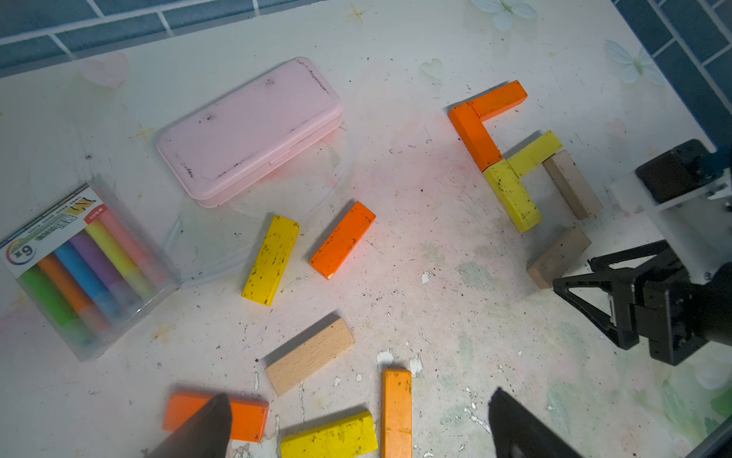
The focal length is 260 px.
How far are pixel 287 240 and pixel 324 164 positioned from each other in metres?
0.103

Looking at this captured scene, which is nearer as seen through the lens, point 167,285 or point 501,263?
point 167,285

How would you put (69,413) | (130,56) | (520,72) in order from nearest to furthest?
1. (69,413)
2. (130,56)
3. (520,72)

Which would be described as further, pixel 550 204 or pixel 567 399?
pixel 550 204

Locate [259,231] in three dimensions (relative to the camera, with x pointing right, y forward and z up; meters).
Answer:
(-0.121, 0.294, -0.004)

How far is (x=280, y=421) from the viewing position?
247 mm

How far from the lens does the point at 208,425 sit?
0.241 ft

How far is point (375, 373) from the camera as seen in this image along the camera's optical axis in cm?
27.1

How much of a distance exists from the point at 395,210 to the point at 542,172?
0.222 metres

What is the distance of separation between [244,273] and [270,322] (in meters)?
0.057

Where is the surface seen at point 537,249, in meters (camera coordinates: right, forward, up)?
(0.220, 0.342, -0.026)

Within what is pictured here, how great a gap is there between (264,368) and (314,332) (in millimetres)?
56

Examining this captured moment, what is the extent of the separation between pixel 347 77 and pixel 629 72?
18.44 inches

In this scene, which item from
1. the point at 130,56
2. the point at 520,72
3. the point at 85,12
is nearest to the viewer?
the point at 85,12

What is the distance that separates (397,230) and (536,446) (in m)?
0.258

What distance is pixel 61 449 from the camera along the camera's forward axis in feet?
0.706

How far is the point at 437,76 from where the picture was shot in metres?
0.393

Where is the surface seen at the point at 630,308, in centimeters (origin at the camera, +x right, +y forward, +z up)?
(21.8, 21.8, -6.1)

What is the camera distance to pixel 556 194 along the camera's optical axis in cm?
37.1

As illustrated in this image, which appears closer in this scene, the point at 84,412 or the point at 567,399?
the point at 84,412

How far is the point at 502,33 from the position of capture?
43.7 cm

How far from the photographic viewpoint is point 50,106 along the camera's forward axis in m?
0.296

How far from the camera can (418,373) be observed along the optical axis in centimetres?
27.8
